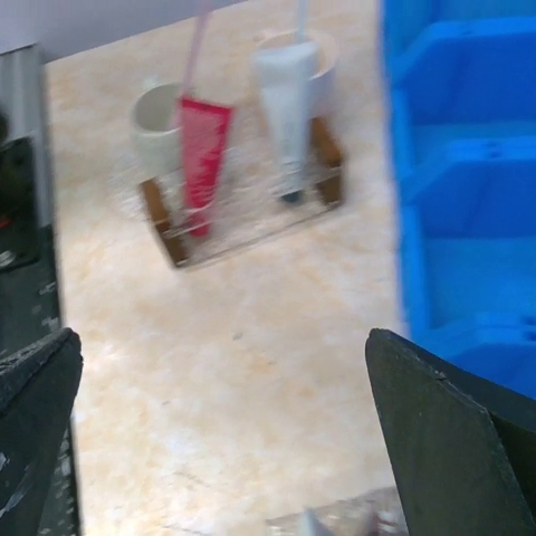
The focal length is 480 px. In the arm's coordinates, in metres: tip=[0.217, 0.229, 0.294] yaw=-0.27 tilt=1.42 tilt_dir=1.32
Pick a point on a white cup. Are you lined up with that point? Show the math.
White cup: at (154, 139)
Spot straight below the gripper: (271, 478)
Offset right in the picture ≈ -0.100 m
Offset up in the picture ≈ 0.298 m
Picture right, in the arm's axes = (cos(yaw), sin(yaw)) = (cos(-0.27), sin(-0.27)) = (0.964, -0.267)
Picture up, in the arm's axes = (-sin(yaw), cos(yaw)) = (0.267, 0.964)
Move = offset right × picture right + offset up × picture up = -0.100 × (0.964, -0.267) + 0.298 × (0.267, 0.964) = (-0.017, 0.314) m
Target = tip + move = (0.217, 0.229) + (-0.017, 0.314) = (0.200, 0.543) m
Length of the move = √((-0.017)² + 0.314²) = 0.314 m
Lined up (within 0.02 m)? 0.314 ≥ 0.02, so no
